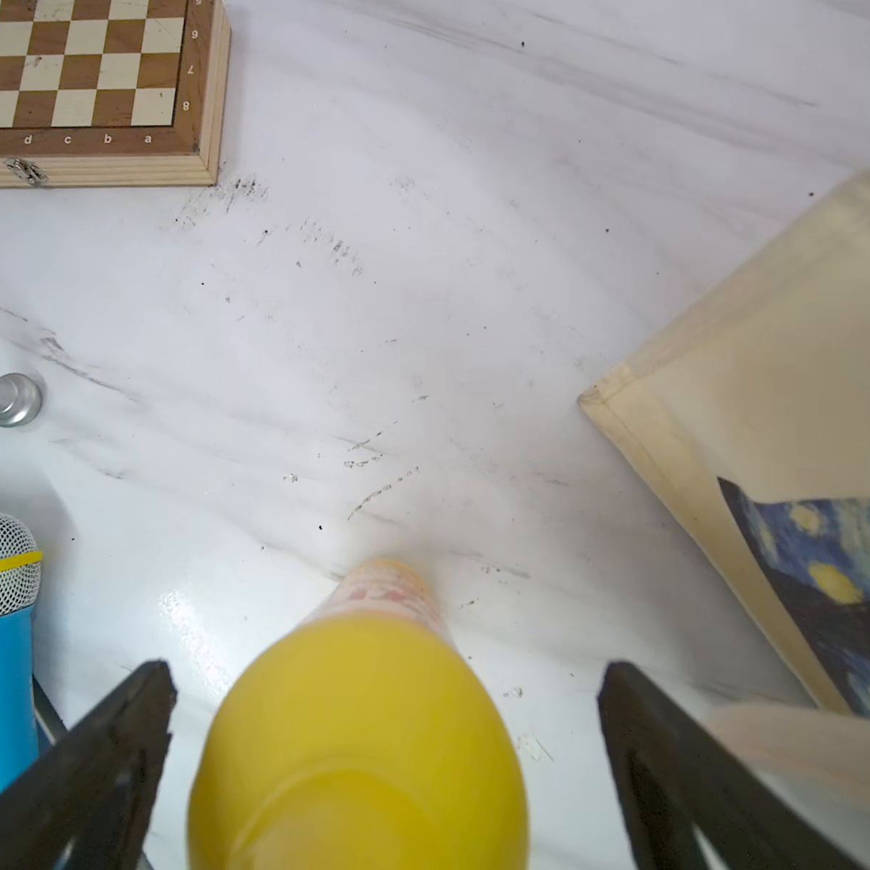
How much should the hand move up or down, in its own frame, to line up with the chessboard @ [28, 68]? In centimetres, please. up by 13.6
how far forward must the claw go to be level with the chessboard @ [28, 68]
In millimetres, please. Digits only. 311
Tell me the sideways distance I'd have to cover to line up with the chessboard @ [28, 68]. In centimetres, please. left by 23.3
